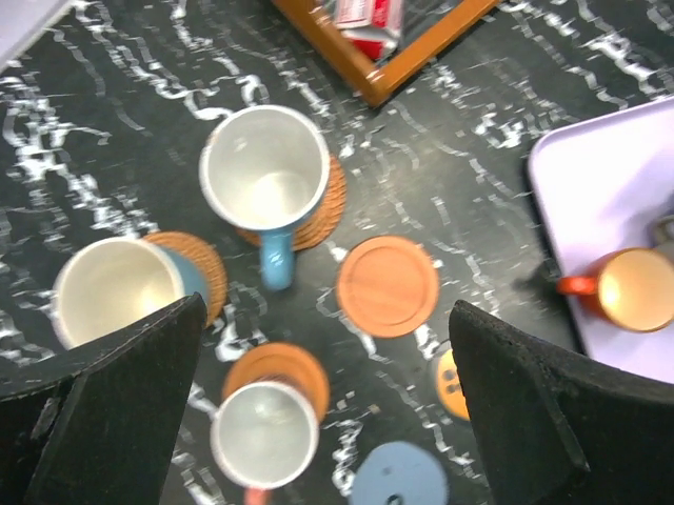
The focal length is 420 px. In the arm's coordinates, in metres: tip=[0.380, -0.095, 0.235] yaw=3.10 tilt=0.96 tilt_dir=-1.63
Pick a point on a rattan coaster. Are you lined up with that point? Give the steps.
Rattan coaster: at (185, 244)
Spot straight below the gripper: (322, 299)
Gap right in the image: about -0.122 m
Gap up in the image: about 0.047 m
Image right, in the arm's axes = (cos(yaw), sin(yaw)) = (cos(3.10), sin(3.10)) = (-0.999, 0.042)
Image up, in the arm's axes = (-sin(yaw), cos(yaw)) = (-0.042, -0.999)
Move = gap right * image right + gap up * image up = -0.122 * (-0.999, 0.042) + 0.047 * (-0.042, -0.999) = (0.120, -0.052) m
Target = tip + move = (0.380, -0.095) + (0.120, -0.052) = (0.500, -0.147) m
Length of the move = sqrt(0.120^2 + (-0.052)^2) = 0.131 m
Lined up (within 0.02 m)? 0.131 >= 0.02, so no
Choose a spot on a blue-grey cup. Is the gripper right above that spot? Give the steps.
Blue-grey cup: at (265, 157)
Spot straight below the gripper: (322, 299)
Gap right in the image: about -0.046 m
Gap up in the image: about 0.112 m
Image right, in the arm's axes = (cos(yaw), sin(yaw)) = (cos(3.10), sin(3.10)) = (-0.999, 0.042)
Image up, in the arm's axes = (-sin(yaw), cos(yaw)) = (-0.042, -0.999)
Move = gap right * image right + gap up * image up = -0.046 * (-0.999, 0.042) + 0.112 * (-0.042, -0.999) = (0.041, -0.114) m
Target = tip + move = (0.380, -0.095) + (0.041, -0.114) = (0.421, -0.209) m
Length of the move = sqrt(0.041^2 + (-0.114)^2) = 0.121 m
Lined up (within 0.02 m)? 0.121 >= 0.02, so no
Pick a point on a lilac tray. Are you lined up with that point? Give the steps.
Lilac tray: at (602, 170)
Spot straight below the gripper: (322, 299)
Gap right in the image: about 0.253 m
Gap up in the image: about 0.118 m
Image right, in the arm's axes = (cos(yaw), sin(yaw)) = (cos(3.10), sin(3.10)) = (-0.999, 0.042)
Image up, in the arm's axes = (-sin(yaw), cos(yaw)) = (-0.042, -0.999)
Move = gap right * image right + gap up * image up = 0.253 * (-0.999, 0.042) + 0.118 * (-0.042, -0.999) = (-0.258, -0.107) m
Target = tip + move = (0.380, -0.095) + (-0.258, -0.107) = (0.122, -0.202) m
Length of the move = sqrt((-0.258)^2 + (-0.107)^2) = 0.279 m
Lined up (within 0.02 m)? 0.279 >= 0.02, so no
